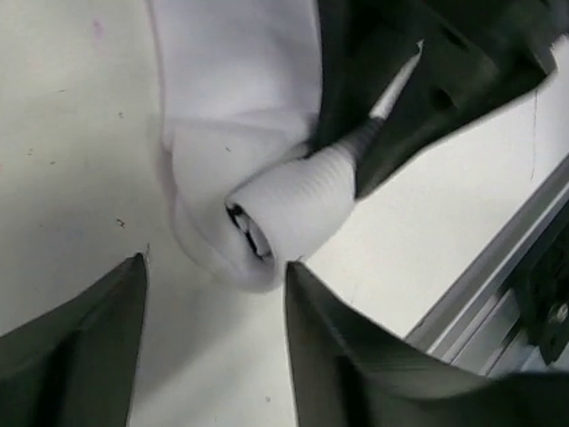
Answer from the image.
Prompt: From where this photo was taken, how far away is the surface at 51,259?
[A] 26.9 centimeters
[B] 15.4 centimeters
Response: B

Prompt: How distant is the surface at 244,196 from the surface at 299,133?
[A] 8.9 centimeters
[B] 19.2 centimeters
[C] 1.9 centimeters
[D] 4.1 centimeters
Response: D

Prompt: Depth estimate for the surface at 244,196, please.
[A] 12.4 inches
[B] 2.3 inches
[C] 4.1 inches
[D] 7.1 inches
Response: D

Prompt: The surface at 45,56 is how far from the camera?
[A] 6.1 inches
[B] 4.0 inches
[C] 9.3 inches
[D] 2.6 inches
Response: A

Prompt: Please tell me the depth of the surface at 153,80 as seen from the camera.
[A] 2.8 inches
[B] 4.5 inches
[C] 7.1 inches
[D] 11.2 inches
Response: C

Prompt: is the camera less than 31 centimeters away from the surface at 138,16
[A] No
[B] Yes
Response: B

